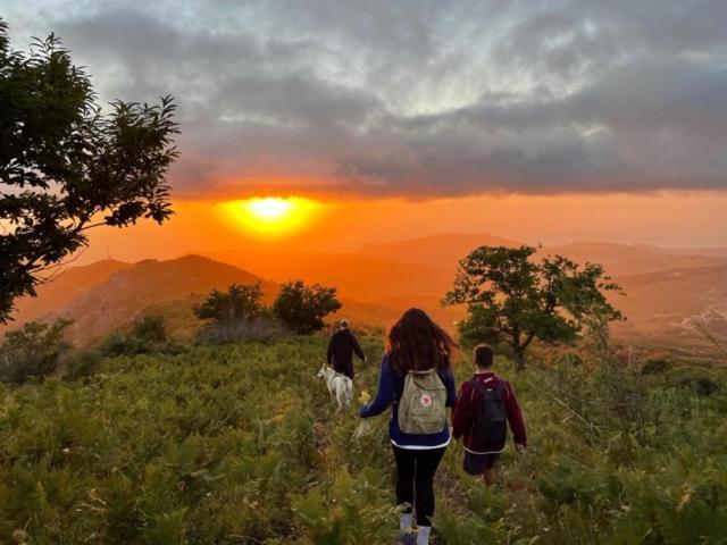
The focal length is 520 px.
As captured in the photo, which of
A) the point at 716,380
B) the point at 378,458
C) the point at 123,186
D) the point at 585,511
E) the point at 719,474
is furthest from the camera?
the point at 716,380

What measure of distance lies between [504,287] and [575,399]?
2338 centimetres

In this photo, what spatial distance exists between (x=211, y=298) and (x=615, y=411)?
46663 mm

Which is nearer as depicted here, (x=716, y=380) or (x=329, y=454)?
(x=329, y=454)

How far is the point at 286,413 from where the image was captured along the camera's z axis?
11.8 m

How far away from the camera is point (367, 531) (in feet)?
13.6

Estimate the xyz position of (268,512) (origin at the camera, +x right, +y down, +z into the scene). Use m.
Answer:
(-1.06, 2.67, 5.76)

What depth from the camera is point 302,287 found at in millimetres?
48438

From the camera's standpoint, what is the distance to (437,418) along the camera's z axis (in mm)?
4996

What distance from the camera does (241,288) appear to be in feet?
165

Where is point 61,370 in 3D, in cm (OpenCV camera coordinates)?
(-1417, 462, 2430)

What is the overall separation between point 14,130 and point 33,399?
9735 mm

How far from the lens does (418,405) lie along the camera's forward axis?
496 centimetres

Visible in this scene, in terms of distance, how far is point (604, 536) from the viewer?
4707 millimetres

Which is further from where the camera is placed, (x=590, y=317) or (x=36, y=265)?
(x=590, y=317)

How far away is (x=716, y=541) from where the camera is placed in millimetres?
3557

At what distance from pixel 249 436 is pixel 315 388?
8411 mm

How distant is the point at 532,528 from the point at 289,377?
14463 millimetres

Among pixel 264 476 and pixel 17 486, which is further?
pixel 264 476

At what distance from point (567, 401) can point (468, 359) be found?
1758 cm

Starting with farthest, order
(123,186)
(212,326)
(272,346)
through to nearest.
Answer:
(212,326)
(272,346)
(123,186)

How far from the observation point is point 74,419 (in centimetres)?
729

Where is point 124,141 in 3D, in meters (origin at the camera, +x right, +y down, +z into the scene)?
(-2.87, -1.57, 6.20)
